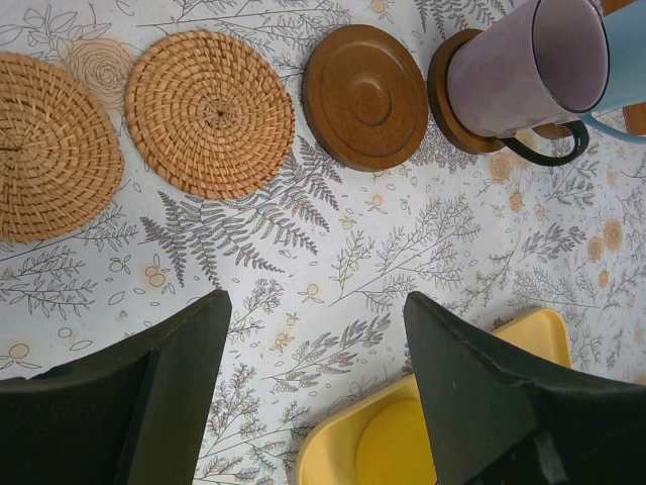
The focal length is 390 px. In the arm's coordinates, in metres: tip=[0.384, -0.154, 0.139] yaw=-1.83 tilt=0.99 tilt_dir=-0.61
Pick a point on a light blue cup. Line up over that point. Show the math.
Light blue cup: at (624, 25)
Spot straight below the gripper: (231, 281)
Gap right in the picture: about 0.288 m
Gap up in the picture: about 0.202 m
Picture right, in the arm's axes = (cos(yaw), sin(yaw)) = (cos(-1.83), sin(-1.83)) = (-0.256, -0.967)
Picture up, in the arm's axes = (-sin(yaw), cos(yaw)) = (0.967, -0.256)
Move = gap right * picture right + gap up * picture up = 0.288 * (-0.256, -0.967) + 0.202 * (0.967, -0.256) = (0.122, -0.330) m
New position = tip + move = (0.384, -0.154) + (0.122, -0.330) = (0.506, -0.484) m
Length of the move = sqrt(0.122^2 + (-0.330)^2) = 0.352 m
Lined up already (within 0.02 m)? 0.352 >= 0.02, so no
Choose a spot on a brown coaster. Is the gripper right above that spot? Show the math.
Brown coaster: at (364, 96)
Spot straight below the gripper: (231, 281)
Gap right in the picture: about 0.098 m
Gap up in the picture: about 0.140 m
Picture right, in the arm's axes = (cos(yaw), sin(yaw)) = (cos(-1.83), sin(-1.83)) = (-0.256, -0.967)
Picture up, in the arm's axes = (-sin(yaw), cos(yaw)) = (0.967, -0.256)
Move = gap right * picture right + gap up * picture up = 0.098 * (-0.256, -0.967) + 0.140 * (0.967, -0.256) = (0.110, -0.131) m
New position = tip + move = (0.384, -0.154) + (0.110, -0.131) = (0.494, -0.285) m
Length of the move = sqrt(0.110^2 + (-0.131)^2) = 0.171 m
Lined up (within 0.02 m)? 0.171 >= 0.02, so no
